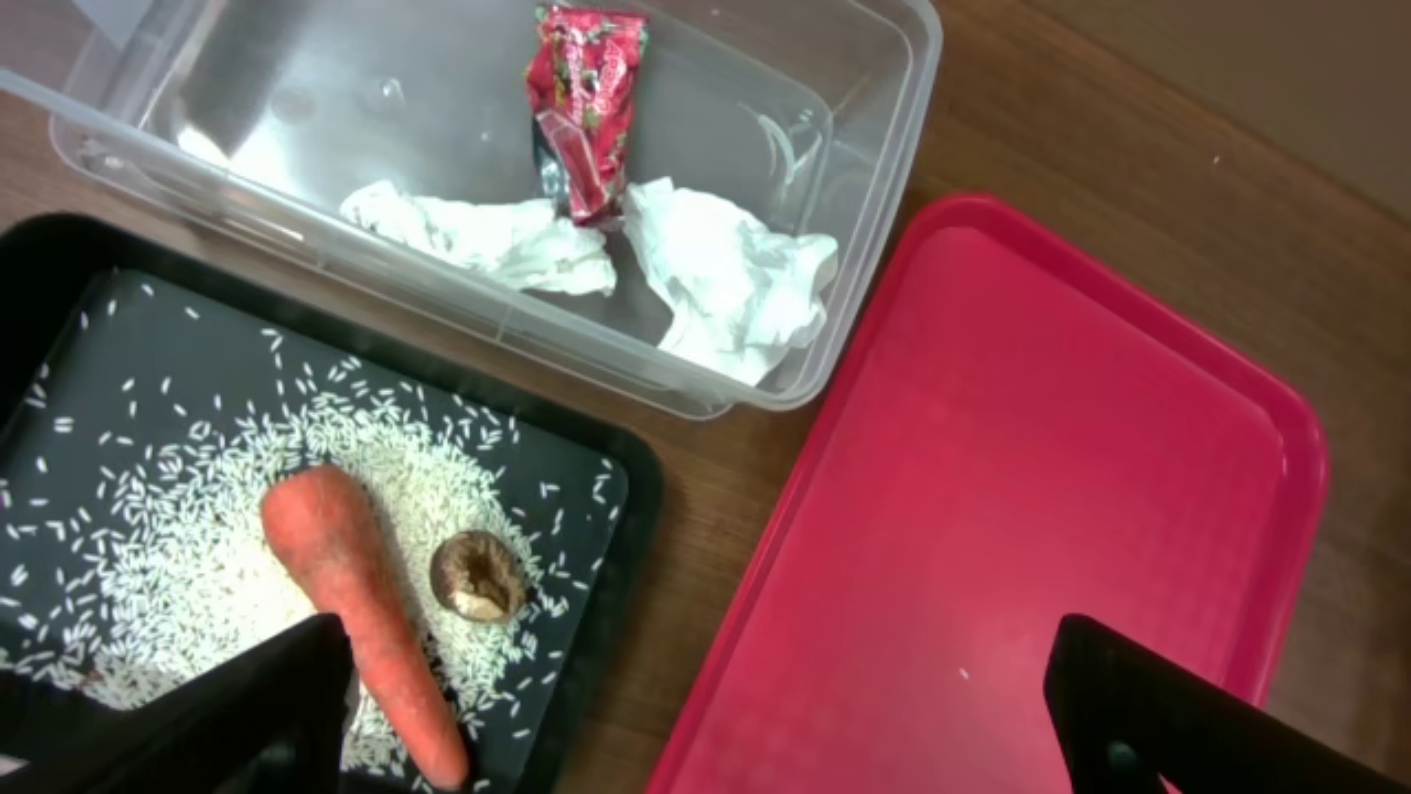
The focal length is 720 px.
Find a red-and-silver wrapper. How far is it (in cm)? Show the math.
Location: (580, 76)
Opposite edges: (533, 107), (629, 122)
Apparent span = sqrt((629 - 533)^2 + (122 - 107)^2) = 97 px
True span: about 4.6 cm
Distance = focal length * true span / apparent span = 720 * 4.6 / 97 = 34.1 cm
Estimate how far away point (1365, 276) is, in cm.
46.7
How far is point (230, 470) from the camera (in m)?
0.303
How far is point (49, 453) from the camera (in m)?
0.290
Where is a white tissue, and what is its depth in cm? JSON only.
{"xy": [737, 276], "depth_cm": 31.0}
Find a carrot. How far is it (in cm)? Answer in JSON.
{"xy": [316, 510], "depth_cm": 27.7}
